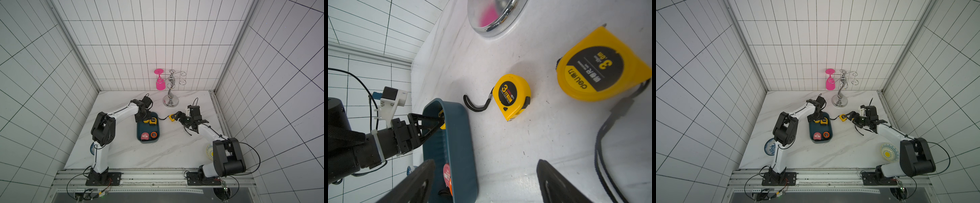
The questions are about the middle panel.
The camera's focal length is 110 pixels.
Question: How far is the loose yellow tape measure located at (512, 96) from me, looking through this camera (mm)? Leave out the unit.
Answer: 163

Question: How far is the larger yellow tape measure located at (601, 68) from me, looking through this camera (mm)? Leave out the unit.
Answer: 100

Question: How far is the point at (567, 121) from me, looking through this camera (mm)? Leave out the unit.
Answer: 137

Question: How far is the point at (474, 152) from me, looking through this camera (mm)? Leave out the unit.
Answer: 264

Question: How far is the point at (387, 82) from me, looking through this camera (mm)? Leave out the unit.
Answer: 681

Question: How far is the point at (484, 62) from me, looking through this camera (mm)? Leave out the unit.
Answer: 244

